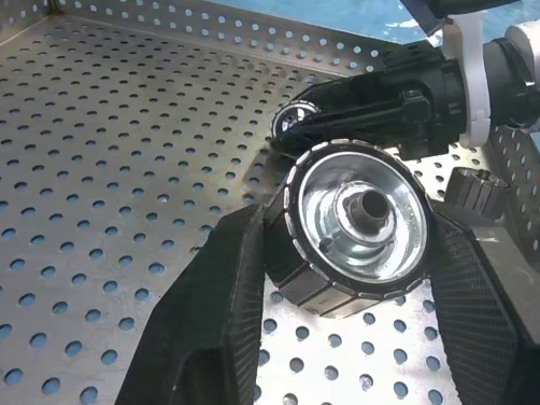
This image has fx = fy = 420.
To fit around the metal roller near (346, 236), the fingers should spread 3.8 cm.
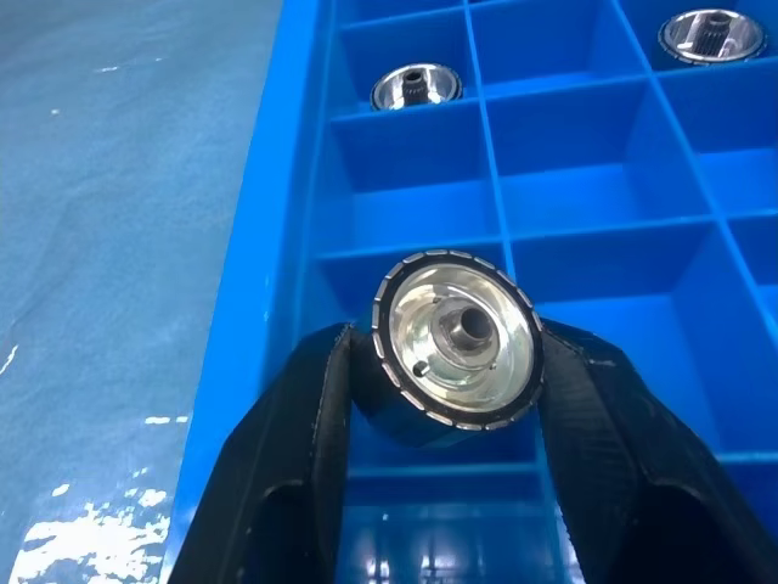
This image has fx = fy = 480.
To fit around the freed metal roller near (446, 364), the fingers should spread 3.8 cm.
